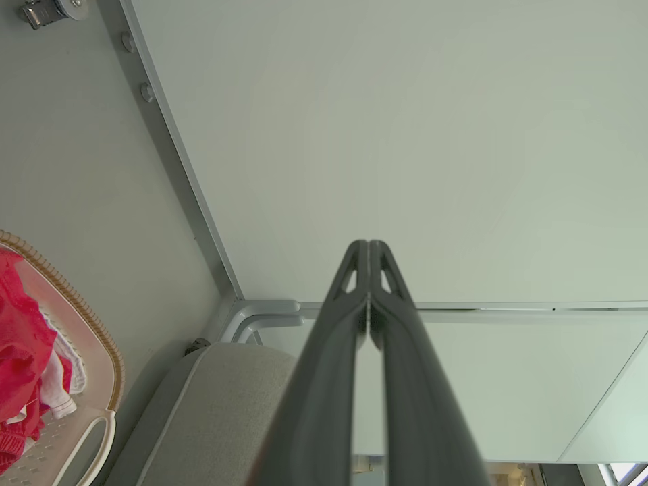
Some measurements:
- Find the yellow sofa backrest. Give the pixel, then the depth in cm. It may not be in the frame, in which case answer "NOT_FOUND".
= NOT_FOUND
- Give the pixel coordinates of the basket. It may not be in the frame, in which case answer "NOT_FOUND".
= (95, 338)
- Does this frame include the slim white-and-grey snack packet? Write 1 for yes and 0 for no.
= 0
